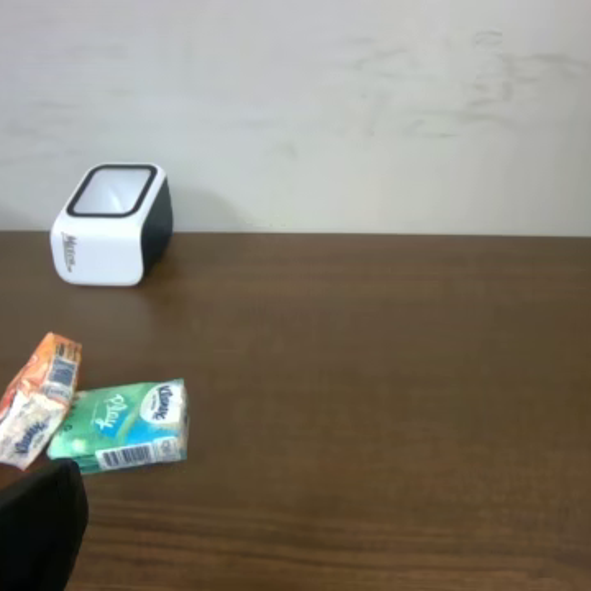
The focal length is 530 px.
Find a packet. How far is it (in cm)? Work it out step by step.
Position in the image: (123, 432)
Opposite edges: (55, 435), (185, 418)
Size in pixels = sqrt((185 - 55)**2 + (435 - 418)**2) = 131 px
Real size ~ 7.5 cm
Distance = focal length * real size / size in pixels = 530 * 7.5 / 131 = 30.3 cm
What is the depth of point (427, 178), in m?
0.60
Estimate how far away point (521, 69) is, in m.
0.54
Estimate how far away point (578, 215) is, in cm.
61.6
